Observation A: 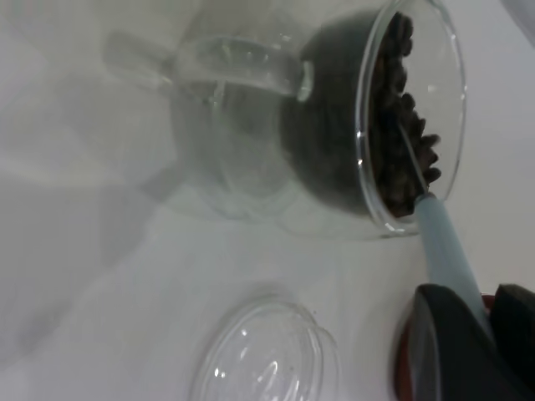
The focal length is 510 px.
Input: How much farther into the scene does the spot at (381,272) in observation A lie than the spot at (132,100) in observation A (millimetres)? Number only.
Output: 156
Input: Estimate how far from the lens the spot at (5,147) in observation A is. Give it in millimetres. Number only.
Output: 158
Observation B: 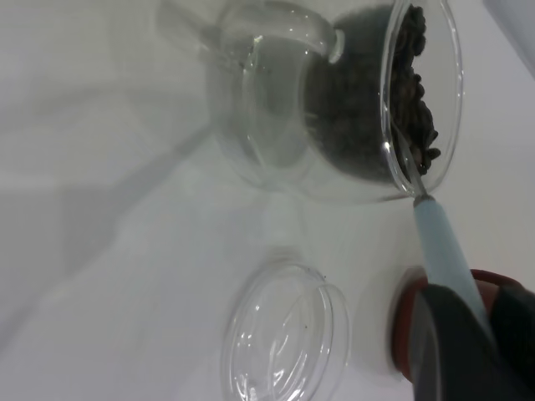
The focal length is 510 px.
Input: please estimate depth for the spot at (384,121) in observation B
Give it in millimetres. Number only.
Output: 201
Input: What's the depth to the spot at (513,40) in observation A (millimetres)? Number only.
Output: 516
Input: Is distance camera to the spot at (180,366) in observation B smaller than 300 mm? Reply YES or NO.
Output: YES.
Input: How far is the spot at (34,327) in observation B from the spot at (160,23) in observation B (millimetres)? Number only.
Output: 123
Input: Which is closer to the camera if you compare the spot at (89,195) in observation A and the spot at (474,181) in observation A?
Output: spot at (89,195) in observation A
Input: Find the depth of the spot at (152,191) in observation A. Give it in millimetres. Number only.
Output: 200
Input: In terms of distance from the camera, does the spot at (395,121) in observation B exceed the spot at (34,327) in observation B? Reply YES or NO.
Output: YES.
